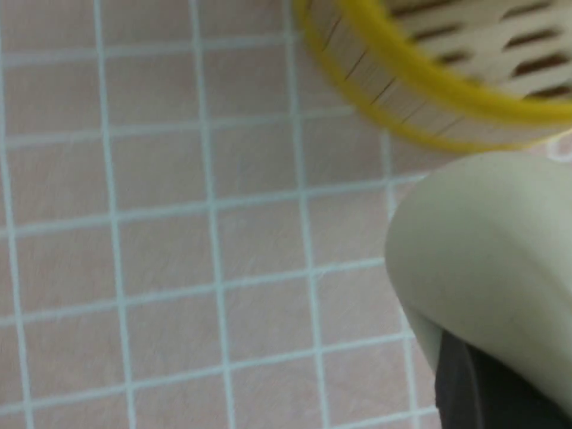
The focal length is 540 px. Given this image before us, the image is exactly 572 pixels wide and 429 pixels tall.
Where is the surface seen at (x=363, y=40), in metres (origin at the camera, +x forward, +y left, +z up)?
(0.235, -0.034, 0.075)

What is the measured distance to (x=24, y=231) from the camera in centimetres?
26.8

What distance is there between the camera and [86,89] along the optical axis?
27.7 cm

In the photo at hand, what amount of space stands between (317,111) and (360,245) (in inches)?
3.06

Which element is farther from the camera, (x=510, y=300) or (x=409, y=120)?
(x=409, y=120)

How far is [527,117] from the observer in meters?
0.242

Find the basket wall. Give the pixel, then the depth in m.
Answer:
[428, 113], 0.256 m

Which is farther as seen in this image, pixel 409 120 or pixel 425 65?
pixel 409 120

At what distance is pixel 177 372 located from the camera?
0.901ft

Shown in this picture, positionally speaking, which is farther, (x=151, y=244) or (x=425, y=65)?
(x=151, y=244)

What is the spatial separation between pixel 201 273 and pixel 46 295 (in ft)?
0.251

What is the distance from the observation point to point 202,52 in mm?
288

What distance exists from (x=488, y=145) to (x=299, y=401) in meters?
0.168

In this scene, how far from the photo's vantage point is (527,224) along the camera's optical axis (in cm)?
9.2

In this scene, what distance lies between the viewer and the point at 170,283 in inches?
10.92

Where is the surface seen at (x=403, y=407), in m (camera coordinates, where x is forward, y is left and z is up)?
(0.293, -0.064, -0.105)

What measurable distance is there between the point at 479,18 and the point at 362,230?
0.118 meters

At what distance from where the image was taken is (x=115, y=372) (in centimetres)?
27.0
